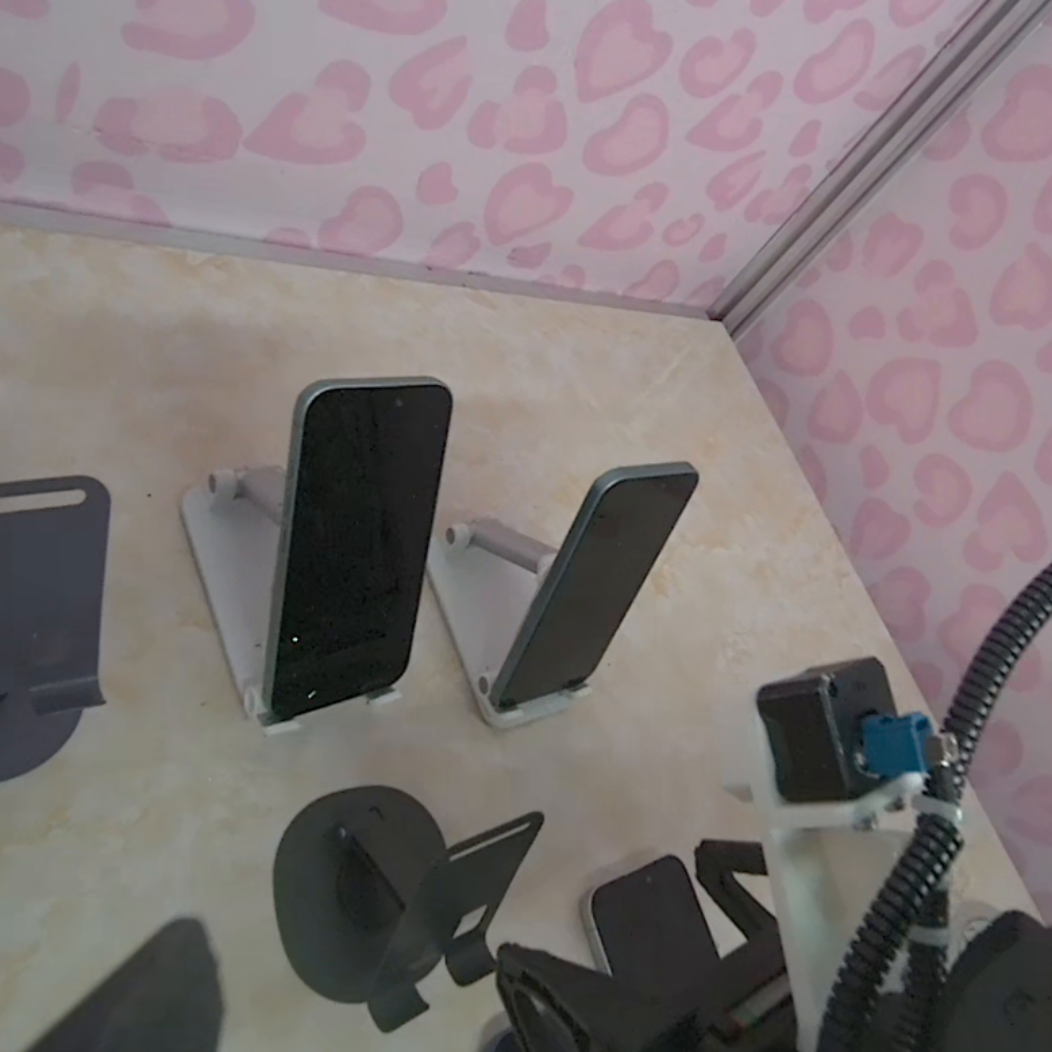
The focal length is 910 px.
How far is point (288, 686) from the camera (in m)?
0.394
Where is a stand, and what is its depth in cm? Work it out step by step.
Pixel: (351, 936)
Edges: (378, 1028), (415, 800)
Span in pixels = sqrt((415 - 378)**2 + (1028 - 800)**2) = 231 px
Physical span ~ 9.9 cm
Depth = focal length * physical span / span in pixels = 910 * 9.9 / 231 = 39.0 cm
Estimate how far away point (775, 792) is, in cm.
24.8
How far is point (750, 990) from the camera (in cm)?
24.9
